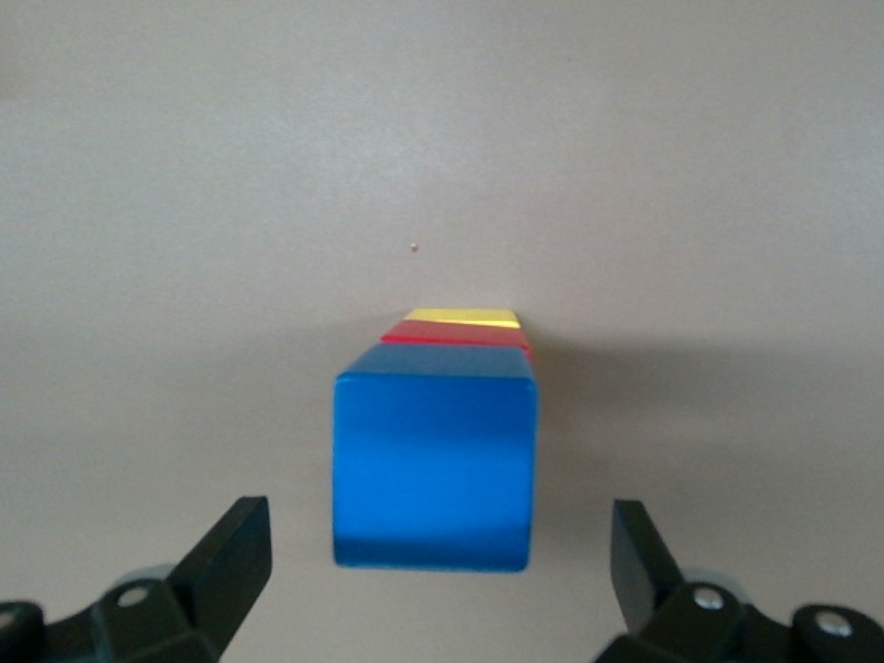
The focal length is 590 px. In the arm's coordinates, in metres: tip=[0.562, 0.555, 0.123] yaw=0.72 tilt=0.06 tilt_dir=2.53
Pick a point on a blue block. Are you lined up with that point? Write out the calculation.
Blue block: at (434, 460)
Where the gripper would land: (447, 515)
Error right in the picture: about -0.001 m
Error up in the picture: about 0.025 m
Picture right, in the arm's axes = (cos(yaw), sin(yaw)) = (cos(0.72), sin(0.72)) = (0.752, 0.659)
Picture up, in the arm's axes = (-sin(yaw), cos(yaw)) = (-0.659, 0.752)
Move = error right * picture right + error up * picture up = -0.001 * (0.752, 0.659) + 0.025 * (-0.659, 0.752) = (-0.017, 0.018) m
Goal = tip + move = (0.562, 0.555) + (-0.017, 0.018) = (0.545, 0.573) m
Length of the move = sqrt((-0.017)^2 + 0.018^2) = 0.025 m
Lined up (within 0.02 m)? 0.025 >= 0.02, so no
